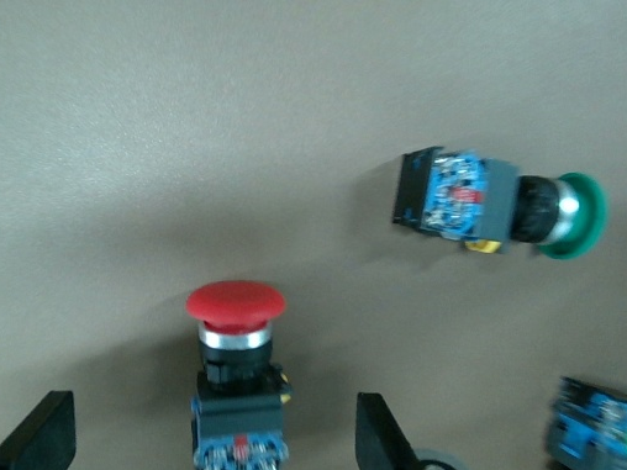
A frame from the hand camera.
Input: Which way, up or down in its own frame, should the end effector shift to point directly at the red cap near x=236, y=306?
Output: up
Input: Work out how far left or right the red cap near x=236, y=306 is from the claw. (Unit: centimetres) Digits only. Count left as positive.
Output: -0.6
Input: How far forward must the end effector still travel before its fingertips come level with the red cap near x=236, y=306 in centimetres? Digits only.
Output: 1.8
